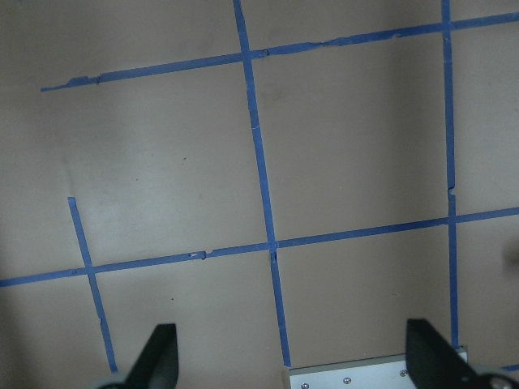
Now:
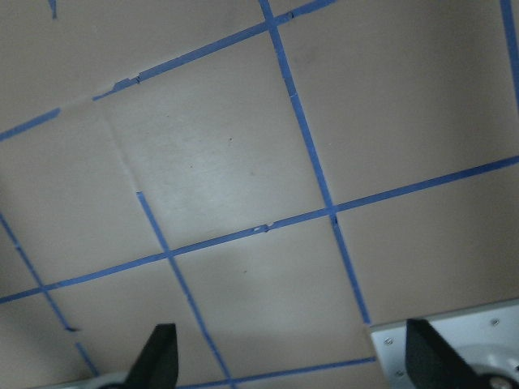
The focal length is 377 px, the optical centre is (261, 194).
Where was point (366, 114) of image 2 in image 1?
[319, 159]
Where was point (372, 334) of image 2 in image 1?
[290, 377]
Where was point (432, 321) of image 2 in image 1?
[348, 367]
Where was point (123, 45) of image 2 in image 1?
[90, 42]
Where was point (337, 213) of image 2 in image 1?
[277, 249]
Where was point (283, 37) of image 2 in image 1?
[255, 72]
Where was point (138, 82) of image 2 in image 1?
[97, 82]
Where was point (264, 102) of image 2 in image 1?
[226, 129]
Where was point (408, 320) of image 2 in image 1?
[326, 365]
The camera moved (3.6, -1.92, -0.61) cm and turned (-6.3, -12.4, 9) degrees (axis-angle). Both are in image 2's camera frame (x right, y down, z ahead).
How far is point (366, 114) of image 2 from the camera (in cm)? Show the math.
Same point in image 1: (319, 159)
Lens distortion: small
Without the rotation = (319, 159) rotated by (6.3, 12.4, -9) degrees = (398, 97)
Disparity in x = 398 − 366 = 32 px
Pixels from centre = 398 − 261 = 137 px
Depth = (focal length × move right − pixels from centre × move ahead) ÷ disparity = (377 × 3.6 − 137 × (-0.61)) ÷ 32 = (1357.2 − (-83.57)) ÷ 32 = 1440.77 ÷ 32 = 45.0 cm
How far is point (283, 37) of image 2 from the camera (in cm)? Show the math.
Same point in image 1: (255, 72)
Lens distortion: small
Without the rotation = (255, 72) rotated by (6.3, 12.4, -9) degrees = (315, 18)
Disparity in x = 315 − 283 = 32 px
Pixels from centre = 315 − 261 = 54 px
Depth = (focal length × move right − pixels from centre × move ahead) ÷ disparity = (377 × 3.6 − 54 × (-0.61)) ÷ 32 = (1357.2 − (-32.94)) ÷ 32 = 1390.14 ÷ 32 = 43.4 cm
